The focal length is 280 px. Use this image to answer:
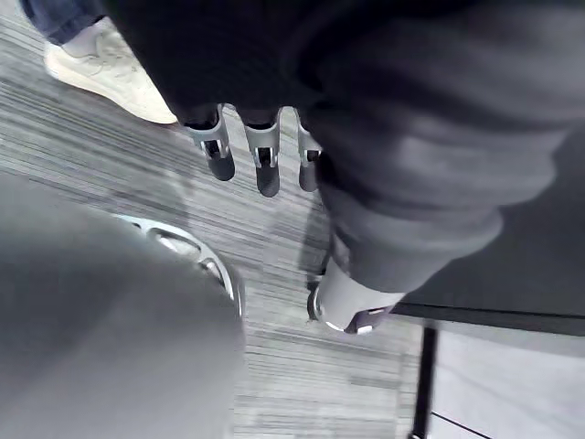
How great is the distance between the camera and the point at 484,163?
2.82 inches

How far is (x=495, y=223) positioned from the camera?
0.328 ft

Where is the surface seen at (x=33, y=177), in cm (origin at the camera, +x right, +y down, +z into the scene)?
(-48.9, -9.3, 50.4)

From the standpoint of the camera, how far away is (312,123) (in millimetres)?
89

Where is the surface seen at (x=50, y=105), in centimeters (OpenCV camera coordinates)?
(-47.8, -23.6, 52.6)

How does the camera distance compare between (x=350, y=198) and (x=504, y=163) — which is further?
(x=350, y=198)

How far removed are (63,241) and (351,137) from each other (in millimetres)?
120

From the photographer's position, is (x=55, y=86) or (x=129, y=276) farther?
(x=55, y=86)

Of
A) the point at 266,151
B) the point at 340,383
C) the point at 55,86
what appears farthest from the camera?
the point at 340,383

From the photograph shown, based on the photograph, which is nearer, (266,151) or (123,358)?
(123,358)

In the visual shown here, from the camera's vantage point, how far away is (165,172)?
605 millimetres

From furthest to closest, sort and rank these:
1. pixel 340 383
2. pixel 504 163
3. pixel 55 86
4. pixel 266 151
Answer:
pixel 340 383 → pixel 55 86 → pixel 266 151 → pixel 504 163

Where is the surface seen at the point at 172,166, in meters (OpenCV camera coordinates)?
(-0.282, -0.136, 0.611)

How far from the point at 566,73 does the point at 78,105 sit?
2.392 feet

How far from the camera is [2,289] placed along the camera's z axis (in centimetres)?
8.7

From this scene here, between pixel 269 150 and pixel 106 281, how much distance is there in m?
0.106

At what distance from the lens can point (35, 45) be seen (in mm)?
523

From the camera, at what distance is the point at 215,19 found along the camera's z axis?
2.43 inches

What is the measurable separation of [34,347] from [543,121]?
15.4 cm

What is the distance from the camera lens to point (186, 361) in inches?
4.95

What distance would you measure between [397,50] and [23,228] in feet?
0.458

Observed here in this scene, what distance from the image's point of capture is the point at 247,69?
7.5 centimetres
